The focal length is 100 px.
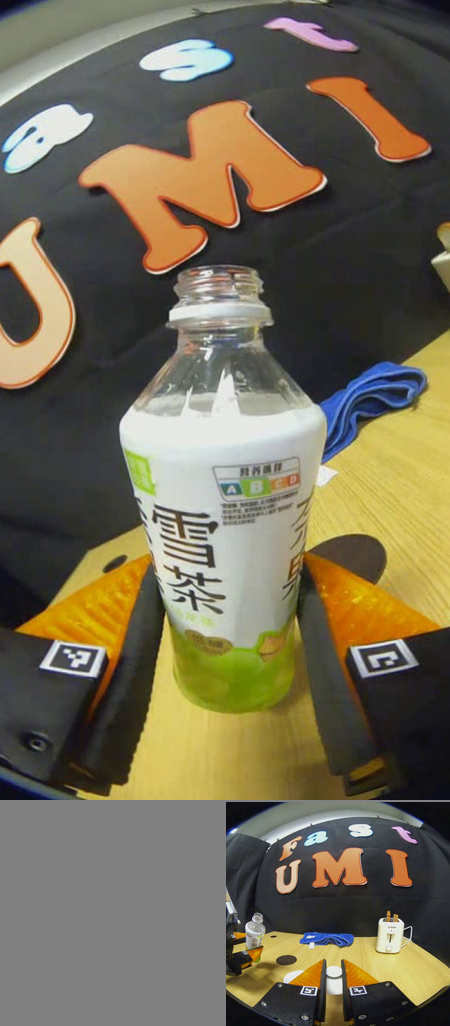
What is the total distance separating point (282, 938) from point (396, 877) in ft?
2.877

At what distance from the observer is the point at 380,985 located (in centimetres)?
6.4

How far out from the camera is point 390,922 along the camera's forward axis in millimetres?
359

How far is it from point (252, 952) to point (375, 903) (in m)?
0.609

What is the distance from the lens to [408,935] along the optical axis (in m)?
0.494

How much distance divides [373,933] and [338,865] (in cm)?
53.3

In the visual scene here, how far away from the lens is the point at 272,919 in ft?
2.489

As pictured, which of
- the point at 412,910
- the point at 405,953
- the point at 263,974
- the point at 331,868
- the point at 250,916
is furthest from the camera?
the point at 250,916

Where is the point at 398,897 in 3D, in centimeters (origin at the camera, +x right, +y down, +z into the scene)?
(35.0, -10.8, 48.9)

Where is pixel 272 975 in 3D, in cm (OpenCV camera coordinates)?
(-21.4, 23.2, 21.3)

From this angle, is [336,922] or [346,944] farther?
[336,922]

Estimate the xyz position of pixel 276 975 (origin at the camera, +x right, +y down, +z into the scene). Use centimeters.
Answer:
(-20.3, 23.2, 22.1)

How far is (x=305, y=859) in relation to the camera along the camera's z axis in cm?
62.6

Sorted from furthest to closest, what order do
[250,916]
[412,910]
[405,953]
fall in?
1. [250,916]
2. [412,910]
3. [405,953]

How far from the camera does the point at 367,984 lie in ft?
0.247

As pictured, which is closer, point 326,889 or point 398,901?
point 398,901

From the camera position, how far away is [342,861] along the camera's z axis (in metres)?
0.551

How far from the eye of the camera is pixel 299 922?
69.0 cm

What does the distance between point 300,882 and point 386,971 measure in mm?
751

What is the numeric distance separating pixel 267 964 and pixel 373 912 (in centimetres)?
61.3

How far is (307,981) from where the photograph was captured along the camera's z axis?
0.269 ft

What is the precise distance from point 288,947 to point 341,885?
512mm

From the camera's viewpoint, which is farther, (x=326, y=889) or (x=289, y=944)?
(x=326, y=889)
